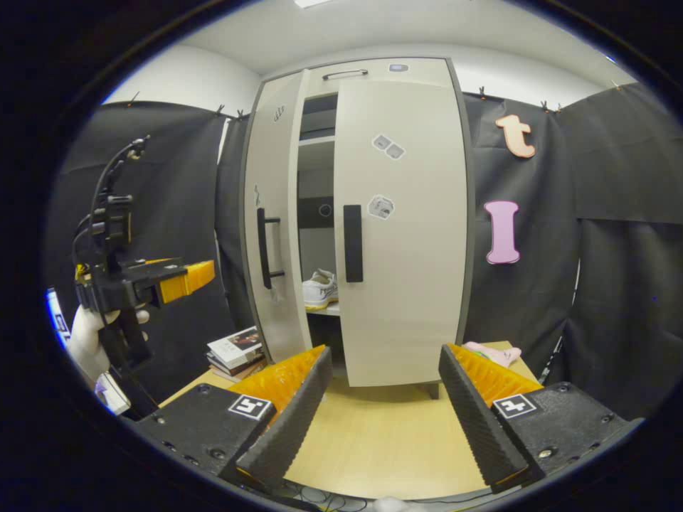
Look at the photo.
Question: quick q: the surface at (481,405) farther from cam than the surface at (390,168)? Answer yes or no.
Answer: No.

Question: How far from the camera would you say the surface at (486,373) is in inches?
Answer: The camera is 3.4 inches from the surface at (486,373).

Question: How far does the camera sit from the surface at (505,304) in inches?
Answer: Somewhere near 33.1 inches.

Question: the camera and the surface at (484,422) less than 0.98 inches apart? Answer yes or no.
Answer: No.

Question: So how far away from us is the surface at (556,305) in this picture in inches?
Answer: 28.5 inches from the camera.

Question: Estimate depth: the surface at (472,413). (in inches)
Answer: Approximately 2.5 inches.

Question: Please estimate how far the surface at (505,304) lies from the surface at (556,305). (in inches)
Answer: About 12.5 inches, straight-line.

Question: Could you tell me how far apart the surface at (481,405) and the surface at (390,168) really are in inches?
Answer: My estimate is 16.1 inches.

